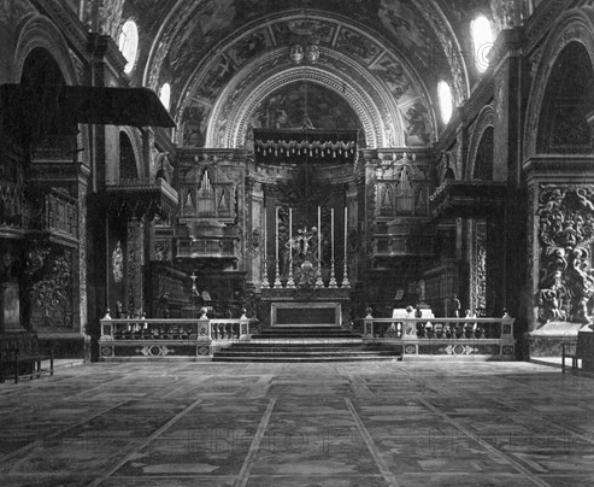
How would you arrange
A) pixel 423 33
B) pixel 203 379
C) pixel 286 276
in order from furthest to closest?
pixel 286 276 → pixel 423 33 → pixel 203 379

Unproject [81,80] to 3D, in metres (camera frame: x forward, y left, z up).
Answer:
(16.58, 5.02, 3.80)

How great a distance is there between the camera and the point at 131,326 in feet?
59.7

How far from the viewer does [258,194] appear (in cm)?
2968

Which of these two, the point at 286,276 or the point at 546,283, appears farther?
the point at 286,276

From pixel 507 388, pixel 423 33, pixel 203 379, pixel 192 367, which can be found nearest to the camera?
pixel 507 388

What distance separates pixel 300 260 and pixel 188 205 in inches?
201

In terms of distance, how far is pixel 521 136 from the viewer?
16547 millimetres

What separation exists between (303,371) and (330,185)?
17.7 meters

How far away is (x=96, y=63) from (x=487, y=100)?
10.2 m

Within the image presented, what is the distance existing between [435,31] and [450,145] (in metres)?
3.94

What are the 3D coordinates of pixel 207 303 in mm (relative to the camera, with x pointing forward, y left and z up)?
(26102, 3269, -2187)

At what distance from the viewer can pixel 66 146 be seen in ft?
52.0

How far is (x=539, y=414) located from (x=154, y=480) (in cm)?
452

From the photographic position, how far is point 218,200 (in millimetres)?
27439

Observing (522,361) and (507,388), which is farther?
(522,361)

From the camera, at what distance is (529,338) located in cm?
1572

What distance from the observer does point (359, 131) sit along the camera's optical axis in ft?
92.3

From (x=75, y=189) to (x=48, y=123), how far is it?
492 centimetres

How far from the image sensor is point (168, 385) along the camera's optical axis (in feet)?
35.3

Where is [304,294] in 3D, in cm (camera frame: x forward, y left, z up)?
(2330, -24, -168)

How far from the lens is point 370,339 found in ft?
58.9
